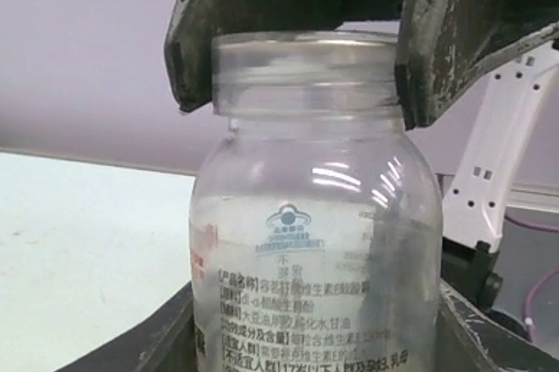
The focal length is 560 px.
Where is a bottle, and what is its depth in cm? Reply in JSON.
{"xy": [316, 214], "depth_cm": 9.9}
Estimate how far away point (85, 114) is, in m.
0.868
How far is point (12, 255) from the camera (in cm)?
70.5
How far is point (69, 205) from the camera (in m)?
0.788
